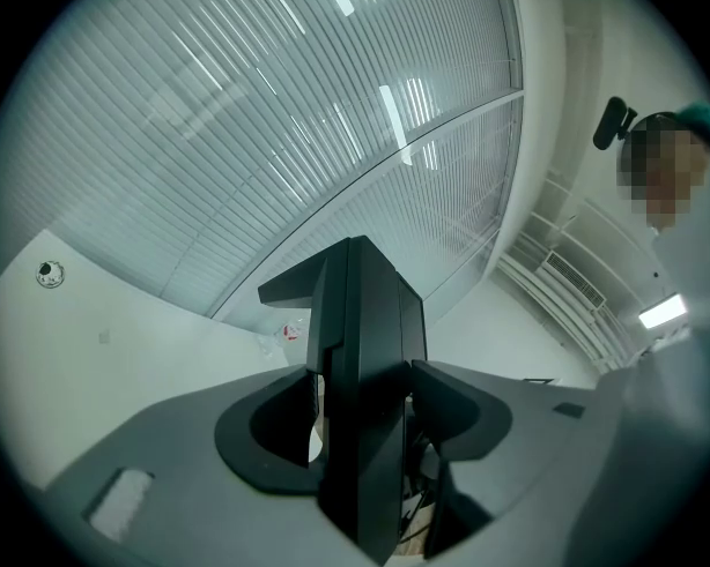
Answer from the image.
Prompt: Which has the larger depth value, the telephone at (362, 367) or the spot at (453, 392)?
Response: telephone at (362, 367)

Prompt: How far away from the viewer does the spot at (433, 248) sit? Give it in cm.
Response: 86.4

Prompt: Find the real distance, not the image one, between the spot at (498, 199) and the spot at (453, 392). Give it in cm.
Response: 147.7

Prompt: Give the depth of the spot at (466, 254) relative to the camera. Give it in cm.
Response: 121.3

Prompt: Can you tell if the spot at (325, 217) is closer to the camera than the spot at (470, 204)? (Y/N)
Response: Y

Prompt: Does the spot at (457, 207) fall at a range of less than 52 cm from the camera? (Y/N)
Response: N

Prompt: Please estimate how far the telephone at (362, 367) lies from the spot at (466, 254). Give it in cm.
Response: 144.6

